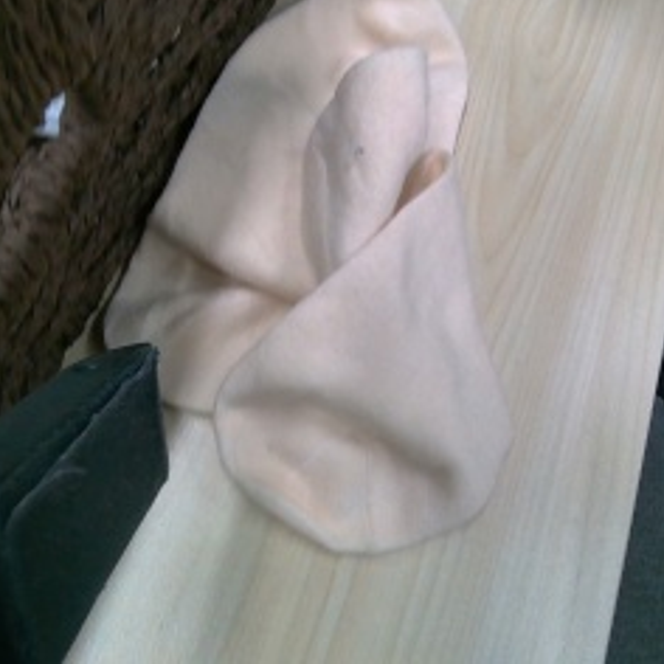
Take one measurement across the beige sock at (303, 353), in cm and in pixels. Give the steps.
Physical size ≈ 15.7 cm
Edges: (264, 28), (327, 545)
Size in pixels = √((327 − 264)² + (545 − 28)²) = 521 px
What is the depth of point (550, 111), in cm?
23.2
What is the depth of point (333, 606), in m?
0.167
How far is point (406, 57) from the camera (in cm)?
15.4
